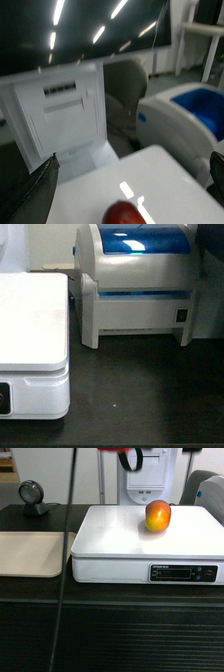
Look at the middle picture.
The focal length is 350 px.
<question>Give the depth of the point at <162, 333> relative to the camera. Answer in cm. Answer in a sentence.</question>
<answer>The point at <162, 333> has a depth from the camera of 58.8 centimetres.</answer>
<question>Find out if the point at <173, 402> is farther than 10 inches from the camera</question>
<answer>Yes.</answer>
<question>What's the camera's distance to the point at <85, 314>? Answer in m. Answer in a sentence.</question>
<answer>From the lens, the point at <85, 314> is about 0.536 metres away.</answer>
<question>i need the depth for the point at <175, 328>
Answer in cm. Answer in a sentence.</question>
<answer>Along the camera's viewing axis, the point at <175, 328> is 57.6 centimetres out.</answer>
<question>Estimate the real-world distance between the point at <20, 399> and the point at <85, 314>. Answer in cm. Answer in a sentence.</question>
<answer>From the point at <20, 399> to the point at <85, 314> it is 20.4 centimetres.</answer>
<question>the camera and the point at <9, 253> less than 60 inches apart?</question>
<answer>Yes.</answer>
